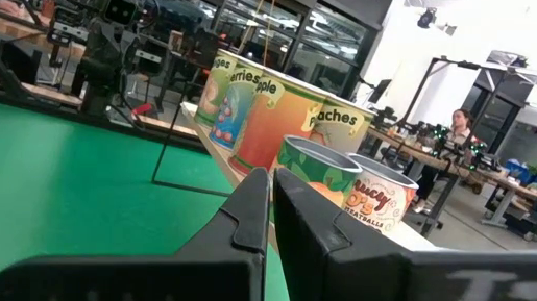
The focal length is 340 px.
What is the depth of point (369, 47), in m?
5.38
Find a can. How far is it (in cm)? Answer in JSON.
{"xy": [216, 88], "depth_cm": 44.4}
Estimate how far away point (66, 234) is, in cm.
37.0
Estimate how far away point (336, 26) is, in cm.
525.2
